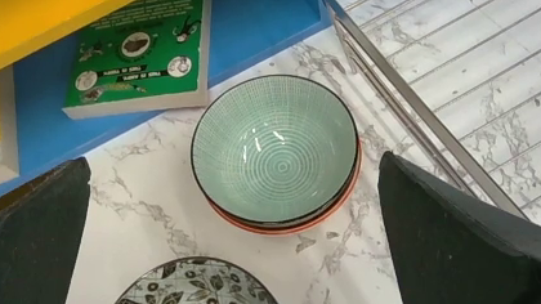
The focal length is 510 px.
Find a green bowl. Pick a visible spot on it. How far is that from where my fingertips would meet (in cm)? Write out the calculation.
Where the fingertips would meet: pixel (232, 168), depth: about 14.9 cm
Green bowl: pixel (275, 148), depth: about 38.6 cm
Ahead = object depth - fingertip depth = 38.6 - 14.9 = 23.7 cm
Right of the fingertips: about 3.0 cm
Down from the fingertips: about 1.5 cm
Total distance = sqrt(ahead^2 + right^2 + down^2) = sqrt(23.7^2 + 3.0^2 + 1.5^2) = 23.9 cm
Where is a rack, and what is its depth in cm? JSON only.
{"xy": [495, 28], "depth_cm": 43.2}
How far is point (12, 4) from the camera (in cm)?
37.4
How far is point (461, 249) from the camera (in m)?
0.09
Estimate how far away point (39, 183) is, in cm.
11.7
